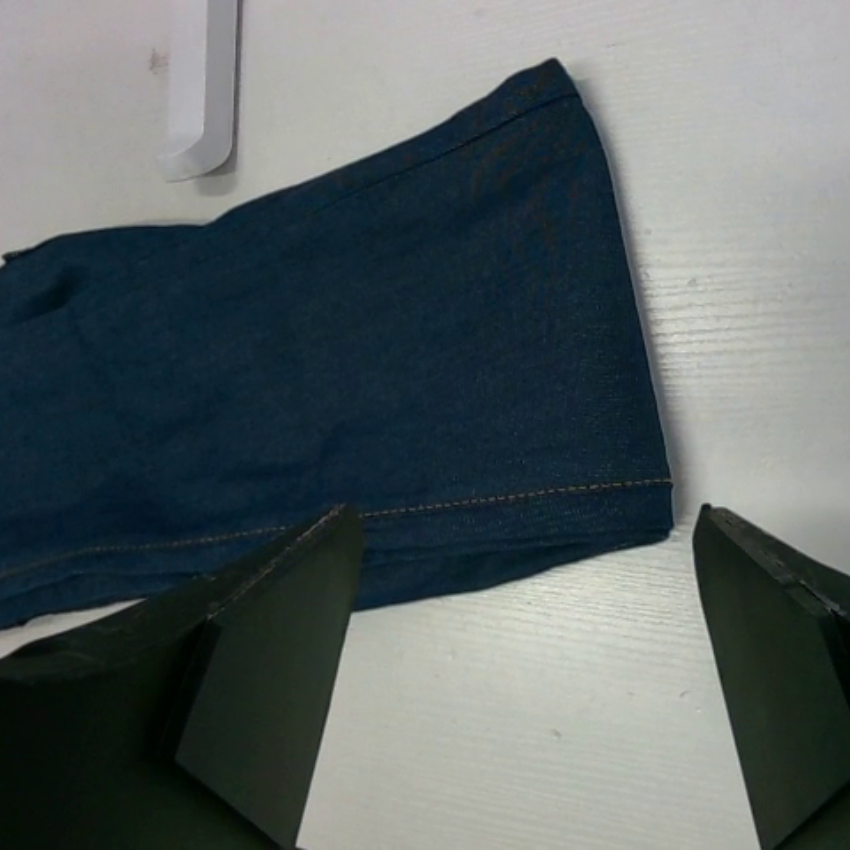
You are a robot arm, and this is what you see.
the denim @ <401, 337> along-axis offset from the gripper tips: 16 cm
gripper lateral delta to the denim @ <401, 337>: 6 cm to the left
